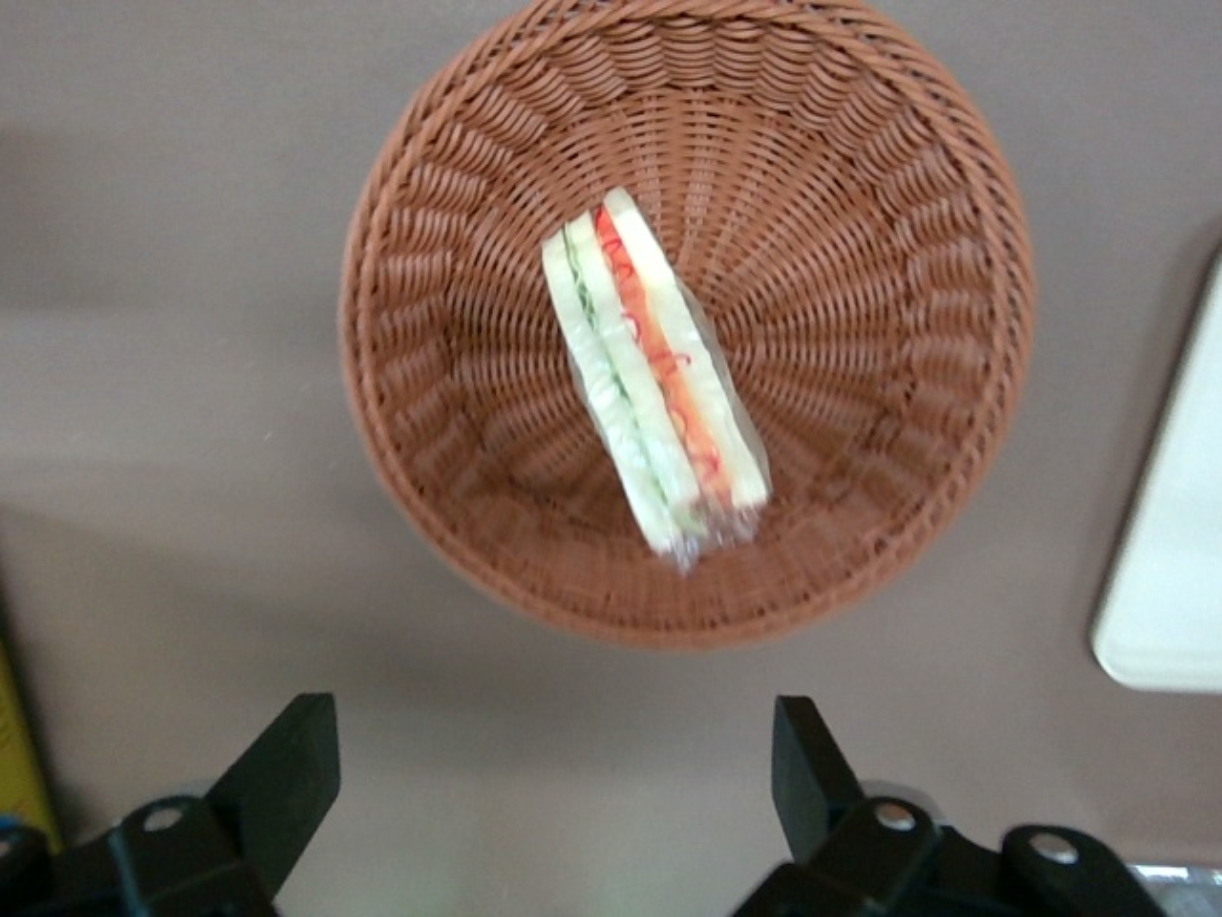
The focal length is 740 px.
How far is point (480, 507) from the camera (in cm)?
36.9
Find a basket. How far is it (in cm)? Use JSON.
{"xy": [860, 251], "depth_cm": 33.4}
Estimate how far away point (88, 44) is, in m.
0.322
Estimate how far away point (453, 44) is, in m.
0.319
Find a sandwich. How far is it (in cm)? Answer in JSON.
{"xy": [657, 375], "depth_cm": 27.9}
